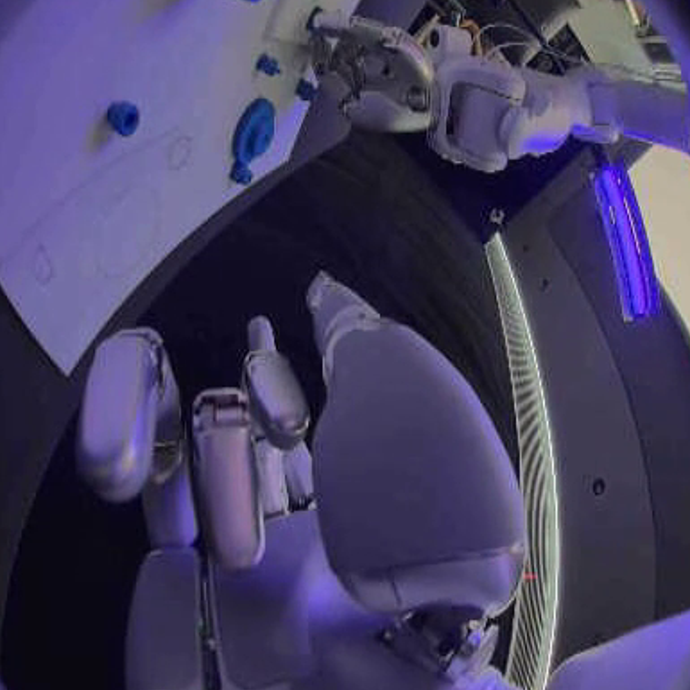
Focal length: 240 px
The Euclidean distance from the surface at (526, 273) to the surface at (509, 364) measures 35.3 in.
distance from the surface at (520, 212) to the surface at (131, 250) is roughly 134.4 in
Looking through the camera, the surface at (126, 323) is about 7.3 in away.
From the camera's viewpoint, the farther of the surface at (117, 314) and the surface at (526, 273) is the surface at (526, 273).
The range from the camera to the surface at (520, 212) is 92.3 in.
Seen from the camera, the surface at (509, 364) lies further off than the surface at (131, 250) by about 60.5 in.
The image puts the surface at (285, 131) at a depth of 11.6 in.
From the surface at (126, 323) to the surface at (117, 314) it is 0.9 in.
